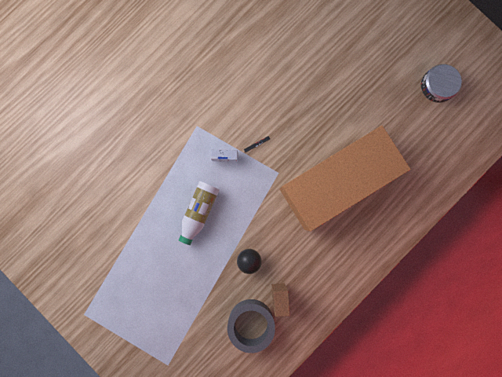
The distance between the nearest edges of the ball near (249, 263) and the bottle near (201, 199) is 10.1 centimeters.
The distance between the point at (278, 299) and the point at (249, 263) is 9.9 centimeters.
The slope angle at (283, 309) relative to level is 0 deg.
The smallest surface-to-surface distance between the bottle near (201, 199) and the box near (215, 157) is 5.6 centimeters.
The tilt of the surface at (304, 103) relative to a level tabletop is 0 deg.
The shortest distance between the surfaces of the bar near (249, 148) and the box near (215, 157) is 1.6 centimeters.
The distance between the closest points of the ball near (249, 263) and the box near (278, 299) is 4.7 centimeters.
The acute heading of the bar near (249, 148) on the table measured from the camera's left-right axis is 29 deg.
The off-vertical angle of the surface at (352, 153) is 90 deg.
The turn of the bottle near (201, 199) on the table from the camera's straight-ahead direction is 23 deg.
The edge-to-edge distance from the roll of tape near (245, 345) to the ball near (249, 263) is 6.2 centimeters.
